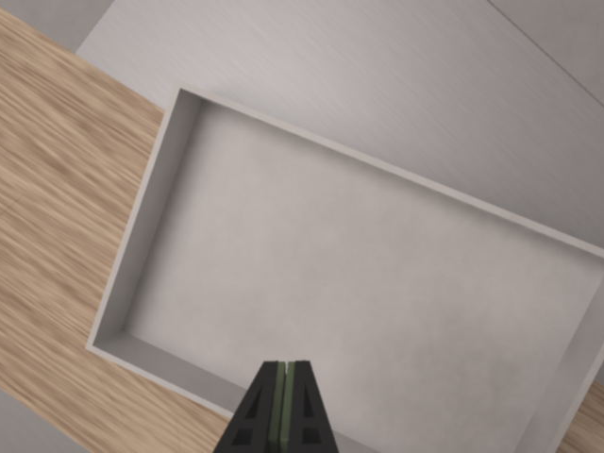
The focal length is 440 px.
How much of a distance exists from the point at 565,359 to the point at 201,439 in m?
0.24

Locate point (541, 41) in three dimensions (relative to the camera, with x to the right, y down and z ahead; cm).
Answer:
(47.6, -37.0, 85.3)

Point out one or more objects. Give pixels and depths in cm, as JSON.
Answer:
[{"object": "tray", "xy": [354, 289], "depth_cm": 27.6}]

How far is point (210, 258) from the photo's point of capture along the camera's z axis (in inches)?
11.52

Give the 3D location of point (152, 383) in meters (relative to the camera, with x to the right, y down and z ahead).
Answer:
(-0.105, 0.110, 0.312)

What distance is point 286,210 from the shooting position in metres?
0.28

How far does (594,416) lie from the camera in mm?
259

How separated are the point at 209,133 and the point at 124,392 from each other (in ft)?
0.63

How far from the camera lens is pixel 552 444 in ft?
0.76

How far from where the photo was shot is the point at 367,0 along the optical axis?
0.863ft

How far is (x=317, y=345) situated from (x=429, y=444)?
0.10m

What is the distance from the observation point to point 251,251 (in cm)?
28.7

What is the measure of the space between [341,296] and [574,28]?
34.42 inches

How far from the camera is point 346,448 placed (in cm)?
27.3

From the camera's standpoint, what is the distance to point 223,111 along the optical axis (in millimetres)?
282
